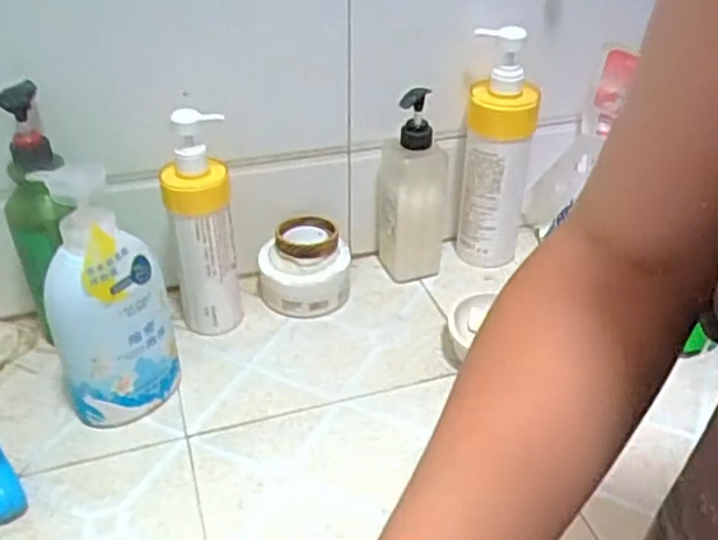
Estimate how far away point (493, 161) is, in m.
0.823
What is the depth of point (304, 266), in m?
0.808
